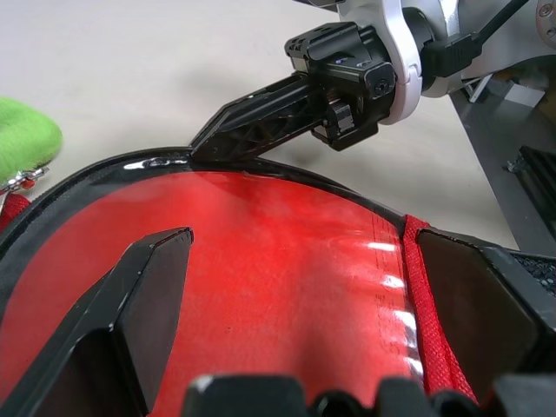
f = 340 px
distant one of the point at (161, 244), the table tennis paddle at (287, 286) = table tennis paddle at (287, 286)
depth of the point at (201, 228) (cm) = 16
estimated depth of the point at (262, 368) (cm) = 13
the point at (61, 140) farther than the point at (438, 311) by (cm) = 12
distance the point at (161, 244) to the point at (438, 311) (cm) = 7
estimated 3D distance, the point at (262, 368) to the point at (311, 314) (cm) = 3
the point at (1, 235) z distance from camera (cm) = 12
